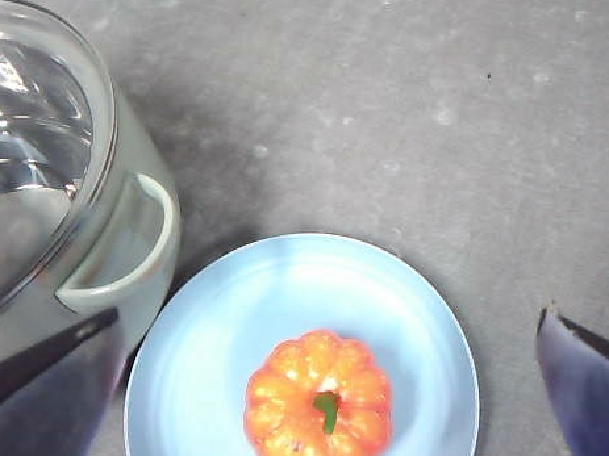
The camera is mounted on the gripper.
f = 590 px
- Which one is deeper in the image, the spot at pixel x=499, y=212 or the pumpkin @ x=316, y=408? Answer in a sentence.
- Given the pumpkin @ x=316, y=408 and the spot at pixel x=499, y=212, the farther one from the lens is the spot at pixel x=499, y=212.
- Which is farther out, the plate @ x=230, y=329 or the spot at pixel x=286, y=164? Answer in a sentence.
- Of the plate @ x=230, y=329 and the spot at pixel x=286, y=164, the one farther from the camera is the spot at pixel x=286, y=164.
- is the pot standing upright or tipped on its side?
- standing upright
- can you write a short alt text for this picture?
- a small orange pumpkin sits on a light blue plate beside a pot on a grey surface.
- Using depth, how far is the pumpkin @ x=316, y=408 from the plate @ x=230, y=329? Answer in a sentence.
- Taking depth into account, the pumpkin @ x=316, y=408 and the plate @ x=230, y=329 are 10.3 cm apart.
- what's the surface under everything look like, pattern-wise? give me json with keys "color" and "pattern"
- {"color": "grey", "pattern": "mottled with pale specks"}
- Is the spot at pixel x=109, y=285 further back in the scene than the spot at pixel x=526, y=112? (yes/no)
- no
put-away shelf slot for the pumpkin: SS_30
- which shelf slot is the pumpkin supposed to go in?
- the pumpkin goes in shelf slot SS_30.
